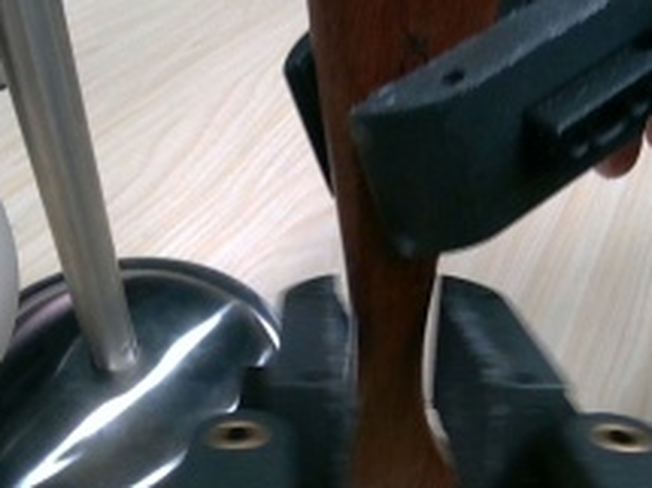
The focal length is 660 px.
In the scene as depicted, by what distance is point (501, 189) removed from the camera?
0.091m

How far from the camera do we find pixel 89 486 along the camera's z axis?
0.235 meters

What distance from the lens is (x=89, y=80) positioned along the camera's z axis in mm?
472

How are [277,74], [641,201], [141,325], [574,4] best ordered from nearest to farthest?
[574,4] → [141,325] → [641,201] → [277,74]

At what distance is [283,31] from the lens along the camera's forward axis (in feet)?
1.776

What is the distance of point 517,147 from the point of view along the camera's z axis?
9.0 centimetres

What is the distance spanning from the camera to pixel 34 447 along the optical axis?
0.245 m

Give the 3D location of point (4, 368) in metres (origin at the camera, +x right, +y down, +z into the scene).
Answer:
(-0.135, 0.052, 0.273)

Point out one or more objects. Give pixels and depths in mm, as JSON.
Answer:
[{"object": "metal pole", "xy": [53, 140], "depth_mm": 191}]

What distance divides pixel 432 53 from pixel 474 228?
2.4 centimetres

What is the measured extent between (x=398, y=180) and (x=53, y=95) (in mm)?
128

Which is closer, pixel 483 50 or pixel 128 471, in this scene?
pixel 483 50

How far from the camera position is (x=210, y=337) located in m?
0.292

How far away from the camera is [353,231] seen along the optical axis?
87 mm

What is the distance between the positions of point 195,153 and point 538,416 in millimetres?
366

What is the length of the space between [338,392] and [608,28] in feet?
0.202

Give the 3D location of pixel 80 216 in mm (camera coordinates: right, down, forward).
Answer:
(-77, -8, 209)

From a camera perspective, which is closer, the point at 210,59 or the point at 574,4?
the point at 574,4
